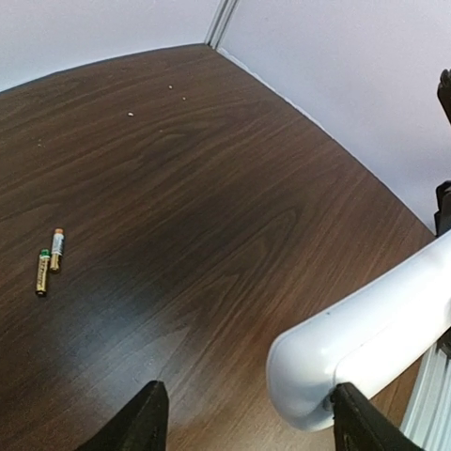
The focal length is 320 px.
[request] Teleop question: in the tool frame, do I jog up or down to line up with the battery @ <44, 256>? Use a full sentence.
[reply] For pointing at the battery @ <44, 256>, the required vertical shift in the gripper's frame is down.
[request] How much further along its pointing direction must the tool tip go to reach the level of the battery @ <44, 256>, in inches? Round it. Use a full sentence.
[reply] In the gripper's forward direction, the gap from the tips to the battery @ <44, 256> measures 6 inches.
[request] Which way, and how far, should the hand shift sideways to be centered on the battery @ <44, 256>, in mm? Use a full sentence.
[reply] Measured left/right from the fingertips, the battery @ <44, 256> sits 189 millimeters to the left.
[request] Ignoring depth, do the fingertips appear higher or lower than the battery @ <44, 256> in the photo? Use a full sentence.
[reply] In the photo, the fingertips appear lower than the battery @ <44, 256>.
